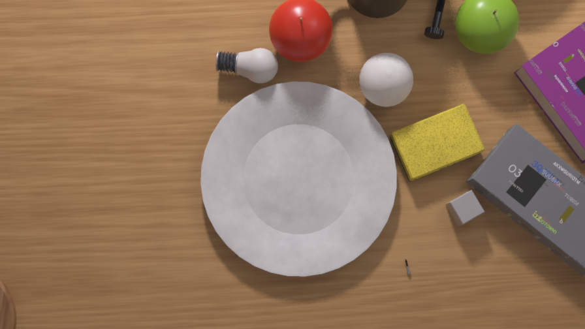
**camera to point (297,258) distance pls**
0.966 metres

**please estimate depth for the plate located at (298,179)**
0.988 metres

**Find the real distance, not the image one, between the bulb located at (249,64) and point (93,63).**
0.202 metres

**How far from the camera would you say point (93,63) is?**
1.011 metres

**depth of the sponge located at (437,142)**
0.973 metres

